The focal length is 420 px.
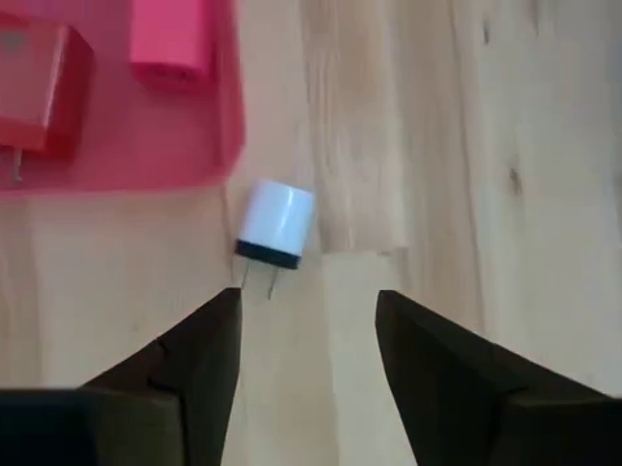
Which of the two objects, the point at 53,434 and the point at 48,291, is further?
the point at 48,291

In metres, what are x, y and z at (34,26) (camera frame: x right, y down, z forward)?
(-0.117, -0.087, 0.166)

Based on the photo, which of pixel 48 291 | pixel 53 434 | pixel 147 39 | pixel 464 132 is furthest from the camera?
pixel 464 132

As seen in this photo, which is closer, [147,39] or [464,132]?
[147,39]

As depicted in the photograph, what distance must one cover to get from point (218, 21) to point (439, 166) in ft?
0.438

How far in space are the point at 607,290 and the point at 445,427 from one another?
0.206 m

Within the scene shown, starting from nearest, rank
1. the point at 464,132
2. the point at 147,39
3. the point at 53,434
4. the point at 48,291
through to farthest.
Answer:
the point at 53,434
the point at 147,39
the point at 48,291
the point at 464,132

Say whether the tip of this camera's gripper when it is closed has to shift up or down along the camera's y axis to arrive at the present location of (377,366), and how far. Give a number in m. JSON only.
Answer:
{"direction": "down", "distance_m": 0.049}

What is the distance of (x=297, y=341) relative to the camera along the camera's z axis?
209 millimetres

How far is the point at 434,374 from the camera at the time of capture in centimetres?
7.7

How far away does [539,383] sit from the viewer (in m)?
0.063

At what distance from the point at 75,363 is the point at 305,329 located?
11.4 cm

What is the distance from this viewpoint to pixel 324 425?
0.691 feet

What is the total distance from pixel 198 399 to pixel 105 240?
6.17 inches

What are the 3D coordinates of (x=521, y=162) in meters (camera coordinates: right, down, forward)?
(0.108, -0.037, 0.228)

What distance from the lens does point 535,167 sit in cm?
22.9

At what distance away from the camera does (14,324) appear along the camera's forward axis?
0.190 metres

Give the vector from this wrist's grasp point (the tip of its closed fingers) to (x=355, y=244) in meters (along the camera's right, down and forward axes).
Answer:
(0.022, -0.014, 0.105)

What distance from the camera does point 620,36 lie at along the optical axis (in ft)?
0.775

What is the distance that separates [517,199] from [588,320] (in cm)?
7.4

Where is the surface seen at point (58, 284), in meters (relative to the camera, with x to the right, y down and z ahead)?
(-0.123, 0.025, 0.193)

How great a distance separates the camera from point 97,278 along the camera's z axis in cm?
19.6

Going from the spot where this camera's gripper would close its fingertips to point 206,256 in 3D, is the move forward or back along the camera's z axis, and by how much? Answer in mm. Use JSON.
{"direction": "forward", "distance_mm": 94}

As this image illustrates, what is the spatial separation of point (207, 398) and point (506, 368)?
0.049 meters

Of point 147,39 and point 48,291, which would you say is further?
point 48,291

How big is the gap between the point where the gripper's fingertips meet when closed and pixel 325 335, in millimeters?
107

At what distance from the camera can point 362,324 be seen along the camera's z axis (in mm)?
214
